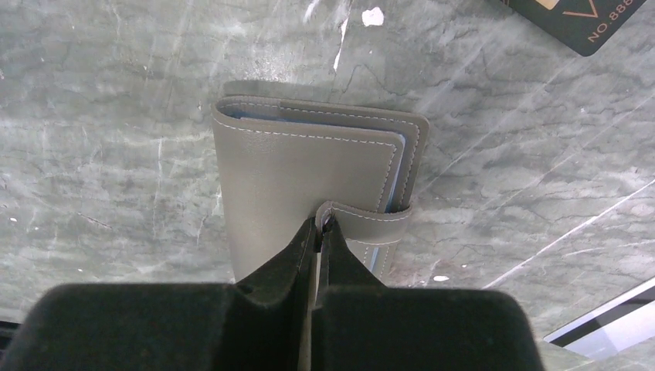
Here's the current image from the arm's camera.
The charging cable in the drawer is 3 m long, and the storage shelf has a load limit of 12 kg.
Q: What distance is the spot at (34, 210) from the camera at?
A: 16.7 centimeters.
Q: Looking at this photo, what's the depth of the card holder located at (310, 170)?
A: 13.7 centimeters.
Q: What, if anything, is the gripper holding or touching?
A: The gripper appears to be gripping the strap of a grey-brown wallet-like holder.
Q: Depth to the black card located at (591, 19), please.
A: 10.0 centimeters.
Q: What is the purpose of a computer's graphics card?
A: A graphics card processes and renders images for output to a display.
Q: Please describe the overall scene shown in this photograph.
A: A dark gripper reaches over a grey-brown, stitched, wallet-like item lying on a grey marbled surface. Part of a black card with printed markings is visible at the upper right, and a striped item in white, grey and black tones lies at the lower right.
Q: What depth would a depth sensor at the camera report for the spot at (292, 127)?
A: 12.5 centimeters.
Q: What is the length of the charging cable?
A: 3 m
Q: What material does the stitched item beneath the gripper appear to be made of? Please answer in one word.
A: Leather
